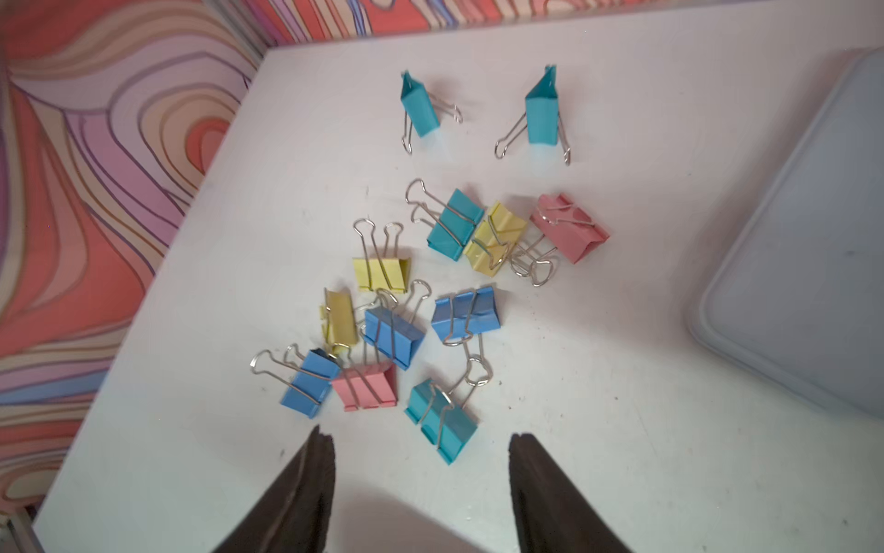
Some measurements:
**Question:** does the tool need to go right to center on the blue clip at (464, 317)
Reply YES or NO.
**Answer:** YES

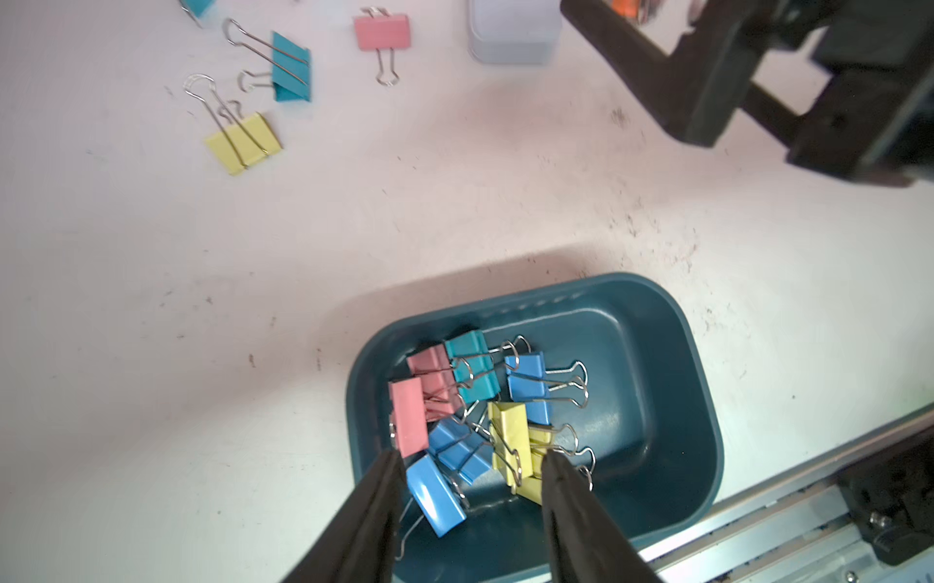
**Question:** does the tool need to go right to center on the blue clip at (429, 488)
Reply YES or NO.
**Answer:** NO

